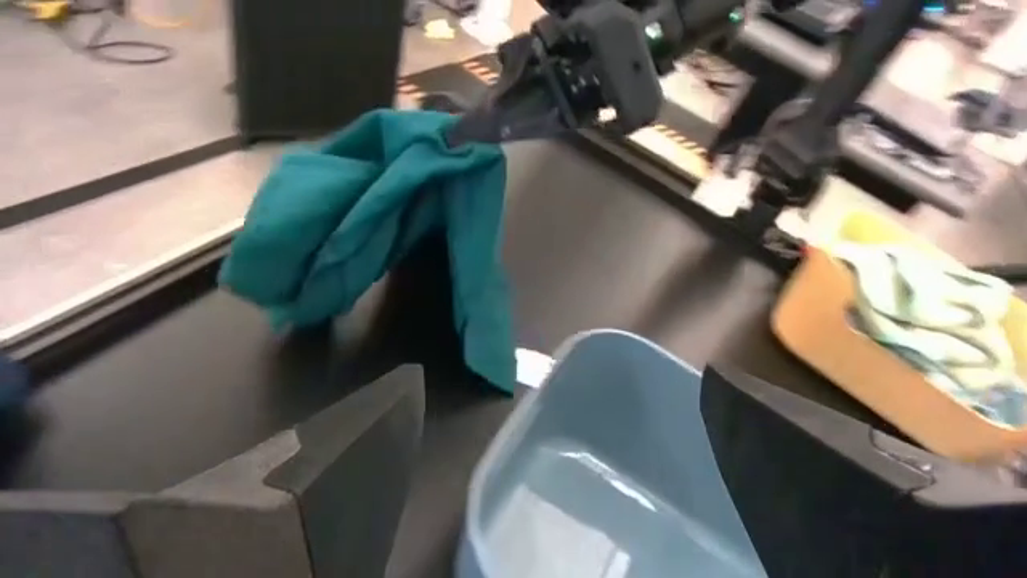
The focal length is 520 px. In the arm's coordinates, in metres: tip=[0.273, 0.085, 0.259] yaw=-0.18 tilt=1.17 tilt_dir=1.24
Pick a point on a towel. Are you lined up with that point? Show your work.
Towel: pixel (387, 209)
Where the gripper would land, going straight down: below the picture
Offset right in the picture ≈ -0.057 m
Offset up in the picture ≈ 0.212 m
Picture right, in the arm's axes = (cos(yaw), sin(yaw)) = (cos(-0.18), sin(-0.18)) = (0.984, -0.179)
Picture up, in the arm's axes = (-sin(yaw), cos(yaw)) = (0.179, 0.984)
Move = offset right × picture right + offset up × picture up = -0.057 × (0.984, -0.179) + 0.212 × (0.179, 0.984) = (-0.018, 0.219) m
New position = tip + move = (0.273, 0.085) + (-0.018, 0.219) = (0.255, 0.304) m
Distance to move = √((-0.018)² + 0.219²) = 0.220 m
Lined up (within 0.02 m)? 0.220 ≥ 0.02, so no
